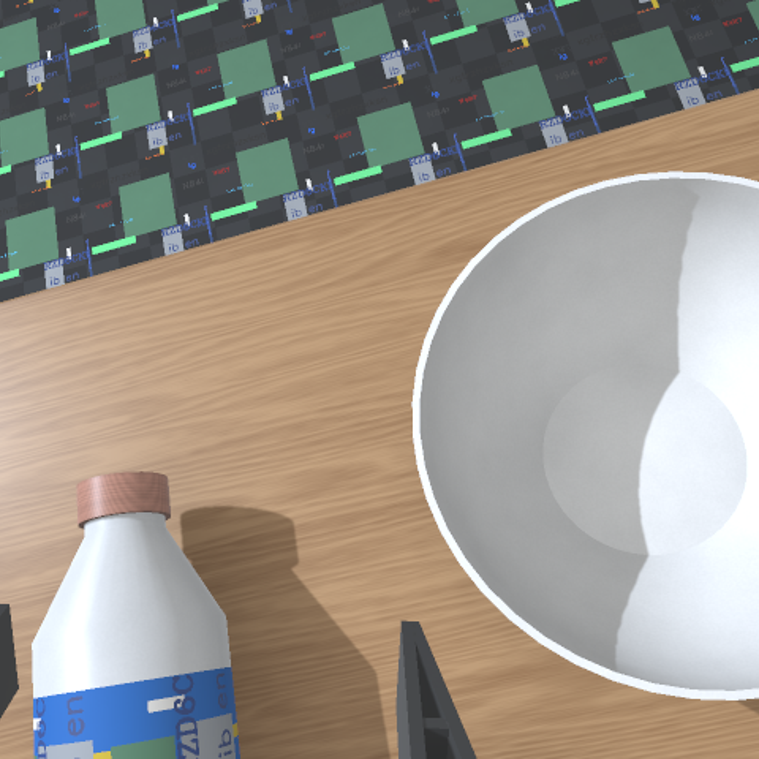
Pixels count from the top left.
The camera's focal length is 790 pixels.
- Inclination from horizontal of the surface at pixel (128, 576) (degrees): 37
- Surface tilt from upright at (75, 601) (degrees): 58
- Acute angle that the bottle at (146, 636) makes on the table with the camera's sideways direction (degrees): 80
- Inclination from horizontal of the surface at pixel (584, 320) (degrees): 47
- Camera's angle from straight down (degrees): 19
